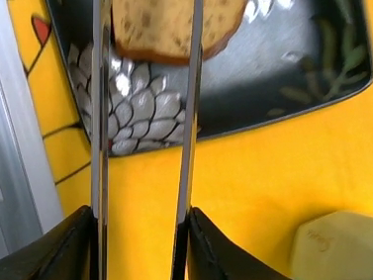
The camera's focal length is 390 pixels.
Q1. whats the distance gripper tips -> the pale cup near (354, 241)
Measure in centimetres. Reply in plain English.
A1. The separation between the fingertips and the pale cup near (354, 241) measures 13.0 cm.

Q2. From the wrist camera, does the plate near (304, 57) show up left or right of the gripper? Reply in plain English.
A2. Aligning the TCP with the plate near (304, 57) requires a shift to the right.

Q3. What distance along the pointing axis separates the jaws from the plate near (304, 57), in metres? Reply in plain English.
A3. The gripper's remaining advance to be level with the plate near (304, 57) is 0.139 m.

